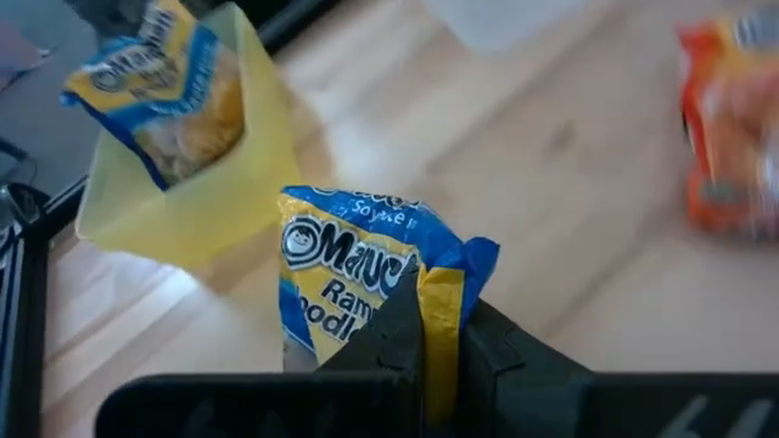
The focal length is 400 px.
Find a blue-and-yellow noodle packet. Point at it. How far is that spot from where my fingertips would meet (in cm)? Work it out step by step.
Where the fingertips would meet: pixel (429, 291), depth ≈ 11.0 cm
Blue-and-yellow noodle packet: pixel (155, 86), depth ≈ 29.2 cm
Ahead = object depth − fingertip depth = 29.2 − 11.0 = 18.2 cm
Right of the fingertips ≈ -18.8 cm
Down from the fingertips ≈ -12.0 cm
Straight-line distance = √(ahead² + right² + down²) = √(18.2² + (-18.8)² + (-12.0)²) = 28.8 cm
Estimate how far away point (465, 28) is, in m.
0.29
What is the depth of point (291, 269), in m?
0.13
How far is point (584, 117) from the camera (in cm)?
21.8
